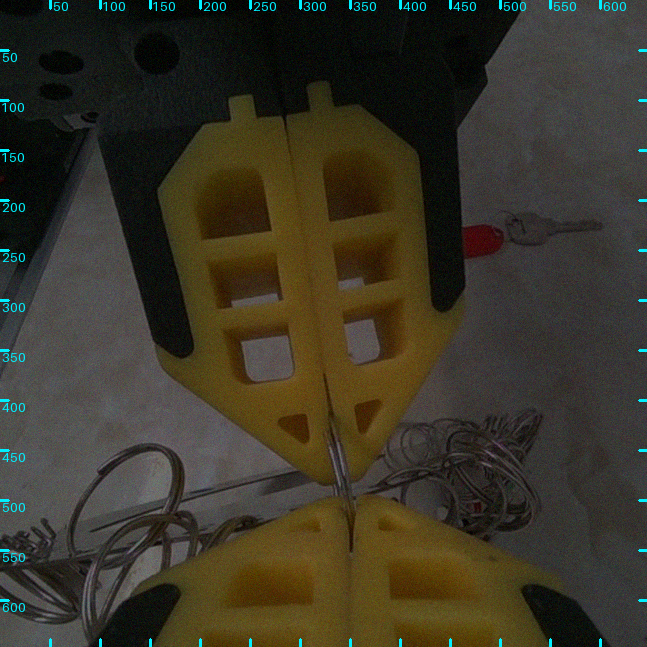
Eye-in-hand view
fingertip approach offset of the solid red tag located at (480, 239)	22.5 centimetres
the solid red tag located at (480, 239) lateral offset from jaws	right by 7.2 centimetres
